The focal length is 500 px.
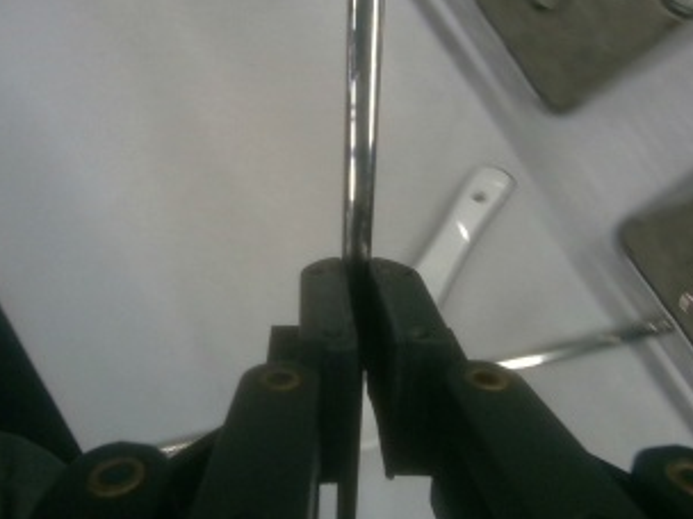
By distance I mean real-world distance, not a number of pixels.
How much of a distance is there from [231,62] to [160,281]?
0.102 metres

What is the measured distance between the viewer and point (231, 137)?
0.214 meters

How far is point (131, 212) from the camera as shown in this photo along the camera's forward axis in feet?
0.673

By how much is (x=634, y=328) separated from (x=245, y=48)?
21.1cm

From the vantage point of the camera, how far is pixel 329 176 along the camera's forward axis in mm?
217

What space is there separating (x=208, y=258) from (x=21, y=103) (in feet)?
0.352

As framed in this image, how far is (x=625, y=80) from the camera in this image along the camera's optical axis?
237 mm

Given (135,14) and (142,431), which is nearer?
(142,431)

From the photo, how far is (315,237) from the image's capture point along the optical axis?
0.213 m

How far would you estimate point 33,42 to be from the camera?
0.210 metres

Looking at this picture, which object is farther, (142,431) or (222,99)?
(222,99)

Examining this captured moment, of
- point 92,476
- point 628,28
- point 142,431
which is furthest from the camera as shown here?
point 142,431

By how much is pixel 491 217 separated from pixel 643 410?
0.105 metres

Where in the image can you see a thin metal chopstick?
[361, 117]

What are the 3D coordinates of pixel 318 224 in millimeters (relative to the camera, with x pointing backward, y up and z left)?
(-213, 15, 13)

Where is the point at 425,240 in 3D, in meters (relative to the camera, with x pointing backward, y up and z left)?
(-0.217, 0.008, -0.033)

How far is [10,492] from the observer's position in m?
0.237

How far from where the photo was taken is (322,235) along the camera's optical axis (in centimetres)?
21.3
